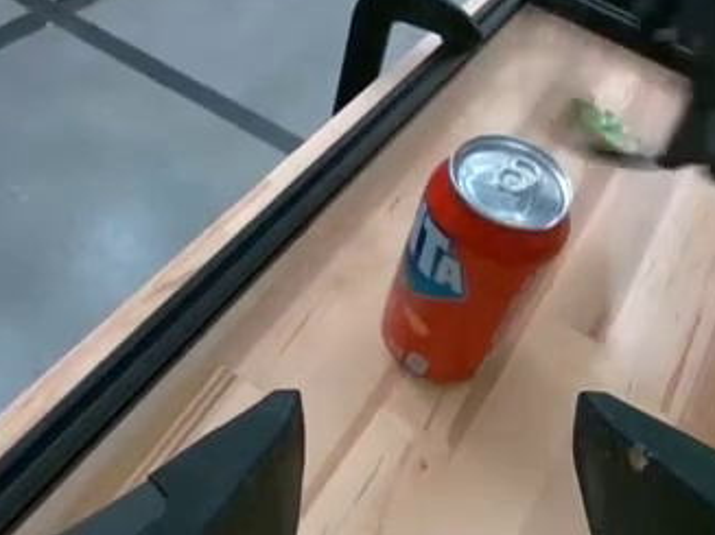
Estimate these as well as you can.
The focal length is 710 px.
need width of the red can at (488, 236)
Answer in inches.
About 2.4 in, judging by the image.
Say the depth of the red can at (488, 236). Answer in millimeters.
It's roughly 296 mm from the lens.
